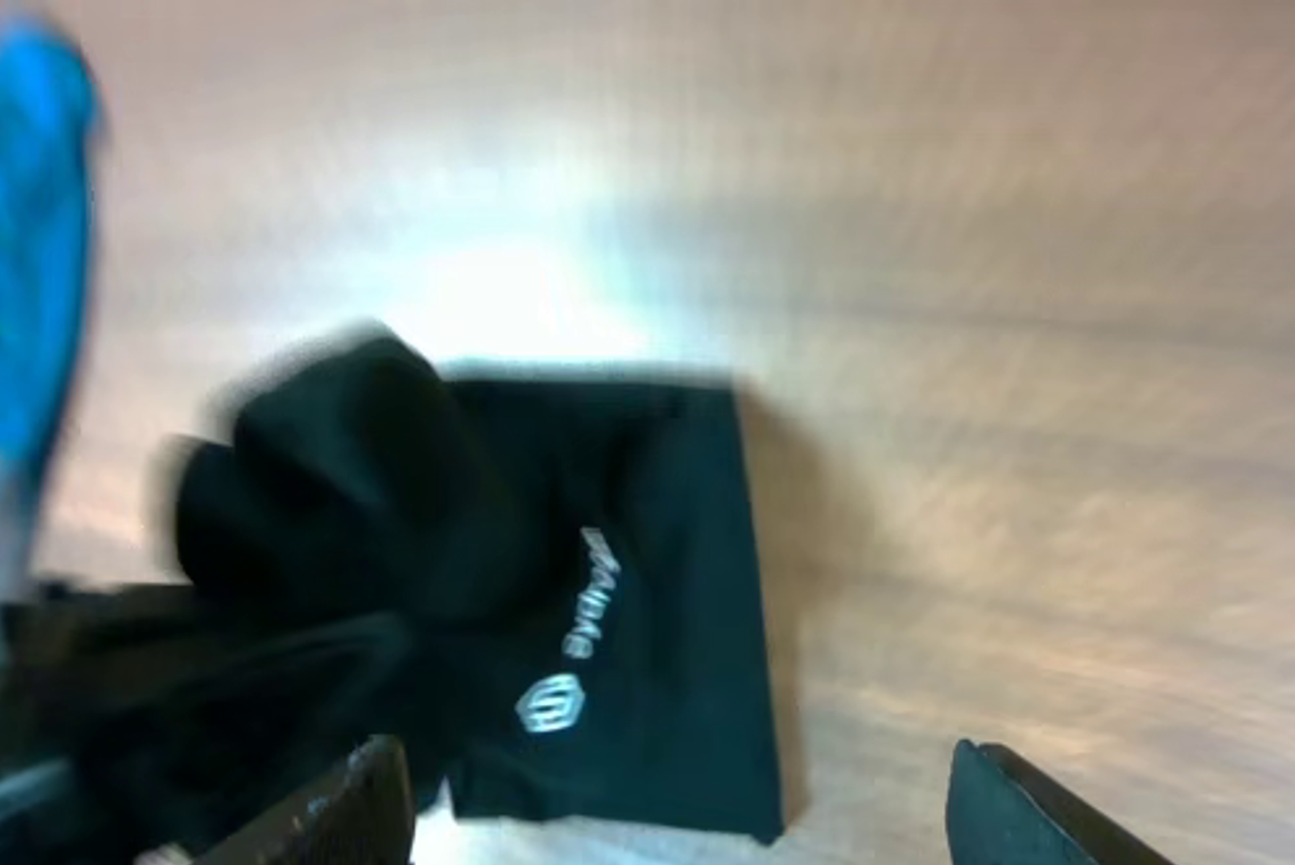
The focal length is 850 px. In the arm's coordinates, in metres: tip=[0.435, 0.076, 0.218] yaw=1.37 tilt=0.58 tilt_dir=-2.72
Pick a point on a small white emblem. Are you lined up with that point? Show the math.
Small white emblem: pixel (549, 704)
Spot straight below the gripper: (931, 581)
Offset right in the image: about -0.147 m
Offset up in the image: about -0.052 m
Image right, in the arm's axes = (cos(yaw), sin(yaw)) = (cos(1.37), sin(1.37)) = (0.199, 0.980)
Image up, in the arm's axes = (-sin(yaw), cos(yaw)) = (-0.980, 0.199)
Move = offset right * image right + offset up * image up = -0.147 * (0.199, 0.980) + (-0.052) * (-0.980, 0.199) = (0.022, -0.154) m
New position = tip + move = (0.435, 0.076) + (0.022, -0.154) = (0.457, -0.078) m
Distance to move = sqrt(0.022^2 + (-0.154)^2) = 0.156 m
Lined up (within 0.02 m)? 0.156 >= 0.02, so no
